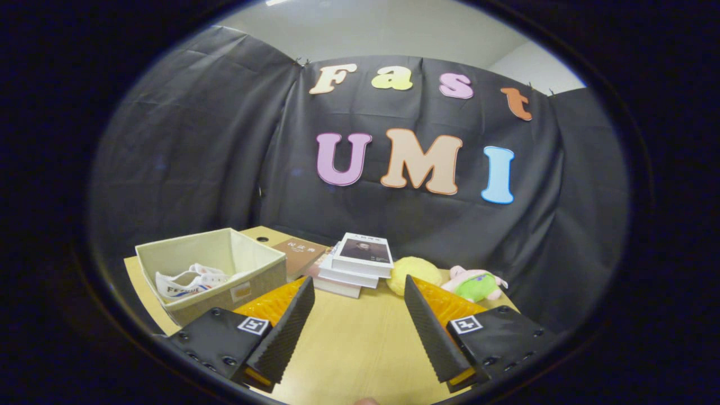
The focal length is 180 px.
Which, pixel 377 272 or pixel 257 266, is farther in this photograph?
pixel 377 272

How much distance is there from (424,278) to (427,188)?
50.4 centimetres

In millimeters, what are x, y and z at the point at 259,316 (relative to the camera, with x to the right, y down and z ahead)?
(-59, 68, 73)

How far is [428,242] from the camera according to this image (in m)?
0.83

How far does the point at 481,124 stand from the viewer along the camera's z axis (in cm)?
69.2

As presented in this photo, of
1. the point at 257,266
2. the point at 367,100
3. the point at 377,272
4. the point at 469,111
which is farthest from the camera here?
the point at 367,100

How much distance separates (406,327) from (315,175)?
0.91m

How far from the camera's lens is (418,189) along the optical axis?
0.82m

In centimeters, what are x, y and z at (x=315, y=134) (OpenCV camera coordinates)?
(-28.6, -50.3, 97.1)

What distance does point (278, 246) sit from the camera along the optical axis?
600 mm

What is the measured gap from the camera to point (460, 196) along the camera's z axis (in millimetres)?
764

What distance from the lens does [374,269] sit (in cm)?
45.4

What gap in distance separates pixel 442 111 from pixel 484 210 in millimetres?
597

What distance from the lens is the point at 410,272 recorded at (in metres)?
0.46

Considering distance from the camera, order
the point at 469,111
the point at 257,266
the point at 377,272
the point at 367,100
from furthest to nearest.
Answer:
the point at 367,100, the point at 469,111, the point at 377,272, the point at 257,266

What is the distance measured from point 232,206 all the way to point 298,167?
1.564 feet

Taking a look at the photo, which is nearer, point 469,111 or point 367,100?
point 469,111

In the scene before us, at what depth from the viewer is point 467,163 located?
743 millimetres

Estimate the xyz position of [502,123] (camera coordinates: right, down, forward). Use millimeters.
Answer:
(711, -511, 645)

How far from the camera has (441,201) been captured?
2.612 feet

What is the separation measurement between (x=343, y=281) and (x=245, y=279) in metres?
0.28

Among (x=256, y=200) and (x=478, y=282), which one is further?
(x=256, y=200)

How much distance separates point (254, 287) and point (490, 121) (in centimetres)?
113.3
